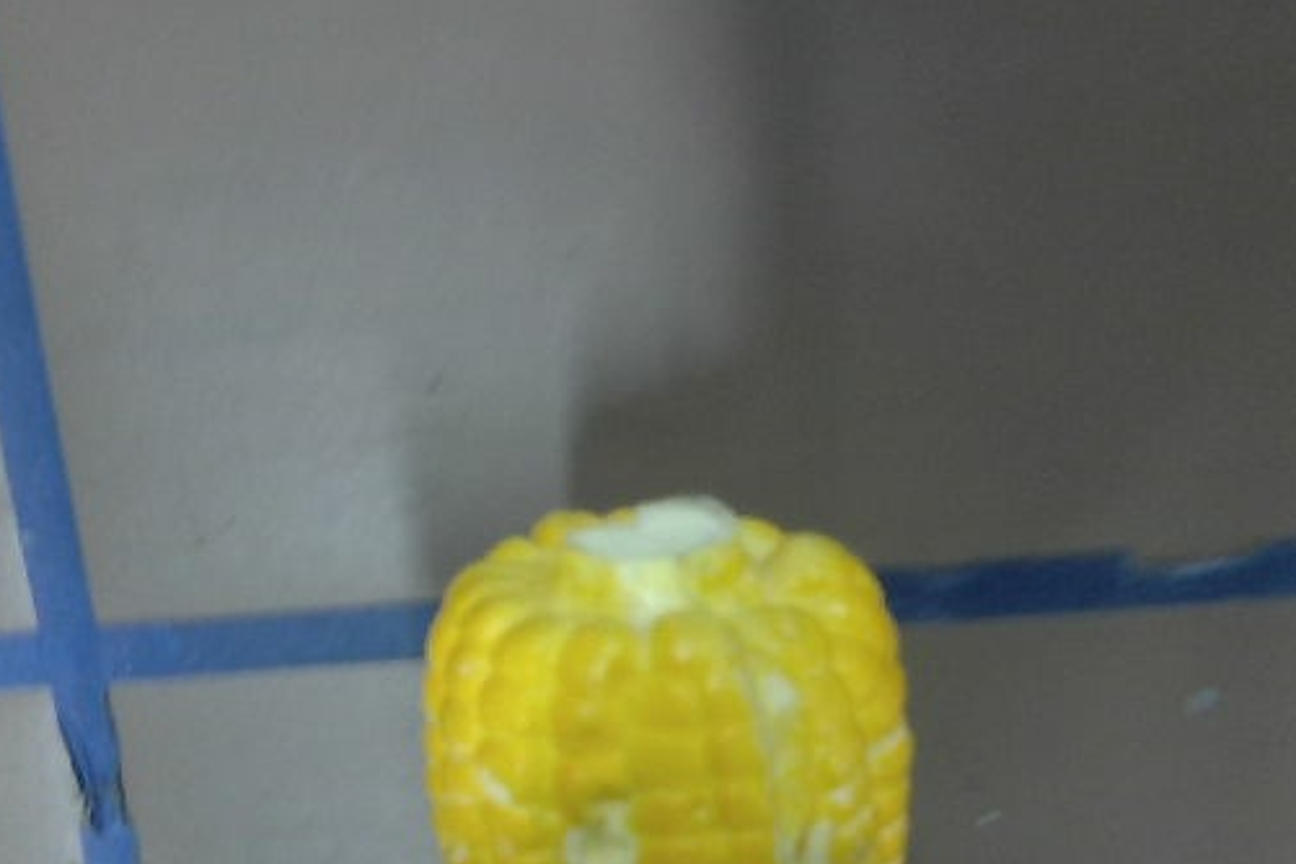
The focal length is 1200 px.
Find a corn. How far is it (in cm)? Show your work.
Location: (666, 684)
Endpoints: (438, 838), (904, 838)
Size in pixels = 904 - 438 = 466 px
Real size ~ 4.8 cm
Distance from the camera = focal length * real size / size in pixels = 1200 * 4.8 / 466 = 12.4 cm
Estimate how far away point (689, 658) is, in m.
0.116
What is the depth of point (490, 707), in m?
0.119
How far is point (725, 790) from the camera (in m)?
0.113
